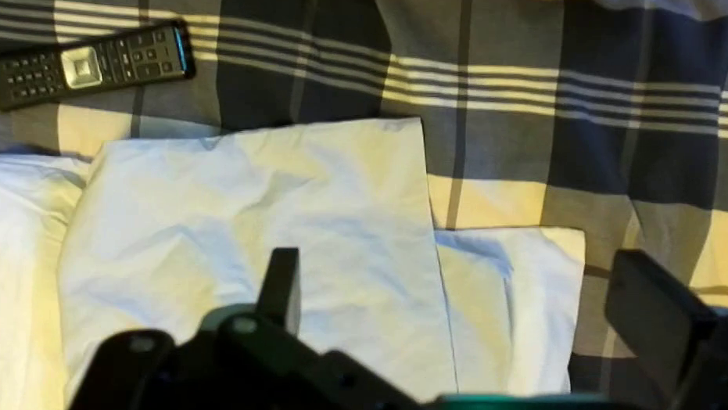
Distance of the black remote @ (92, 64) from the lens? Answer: 51.5 cm
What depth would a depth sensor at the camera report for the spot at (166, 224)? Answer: 49.2 cm
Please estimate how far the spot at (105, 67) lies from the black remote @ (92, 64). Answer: 1.3 cm
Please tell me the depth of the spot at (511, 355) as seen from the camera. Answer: 50.9 cm
